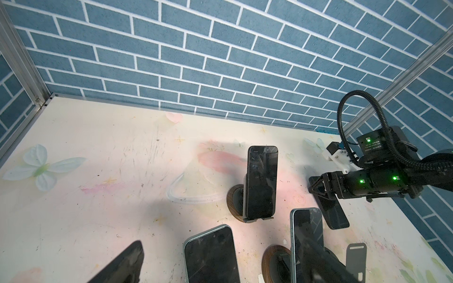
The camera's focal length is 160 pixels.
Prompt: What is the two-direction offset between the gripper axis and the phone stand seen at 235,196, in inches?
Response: Go 1.6 in to the right and 7.0 in down.

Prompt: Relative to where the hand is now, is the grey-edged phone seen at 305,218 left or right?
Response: Right, I think.

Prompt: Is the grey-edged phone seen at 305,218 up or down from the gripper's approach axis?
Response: The gripper should go down.

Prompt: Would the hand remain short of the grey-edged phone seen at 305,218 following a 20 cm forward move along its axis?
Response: no

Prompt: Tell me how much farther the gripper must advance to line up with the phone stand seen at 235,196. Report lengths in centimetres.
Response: About 25.2 cm, forward only.

